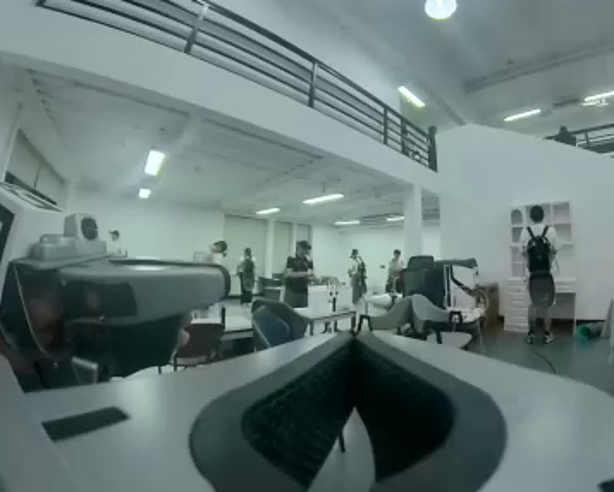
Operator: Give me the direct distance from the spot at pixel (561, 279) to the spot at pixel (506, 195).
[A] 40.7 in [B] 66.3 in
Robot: [B]
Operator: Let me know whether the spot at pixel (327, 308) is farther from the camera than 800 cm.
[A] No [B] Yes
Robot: [A]
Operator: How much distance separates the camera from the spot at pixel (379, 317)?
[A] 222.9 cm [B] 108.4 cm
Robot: [A]
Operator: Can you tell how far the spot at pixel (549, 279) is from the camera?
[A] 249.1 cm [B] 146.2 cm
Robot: [A]
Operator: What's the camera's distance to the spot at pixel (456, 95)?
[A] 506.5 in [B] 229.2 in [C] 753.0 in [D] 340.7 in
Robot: [B]
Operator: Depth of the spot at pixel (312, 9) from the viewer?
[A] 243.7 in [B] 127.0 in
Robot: [B]
